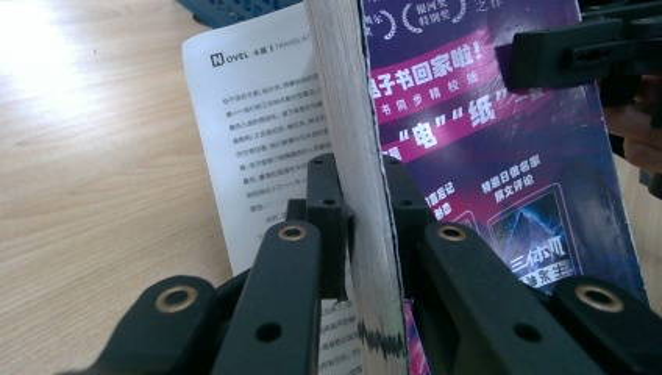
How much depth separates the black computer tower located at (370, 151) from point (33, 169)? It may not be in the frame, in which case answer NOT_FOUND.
NOT_FOUND
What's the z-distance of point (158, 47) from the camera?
around 32.5 centimetres
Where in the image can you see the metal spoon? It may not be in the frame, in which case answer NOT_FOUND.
NOT_FOUND
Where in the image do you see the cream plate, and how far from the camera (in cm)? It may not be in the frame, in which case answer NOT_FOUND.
NOT_FOUND
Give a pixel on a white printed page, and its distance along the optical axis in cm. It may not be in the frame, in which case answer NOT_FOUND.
(258, 133), 14.9 centimetres
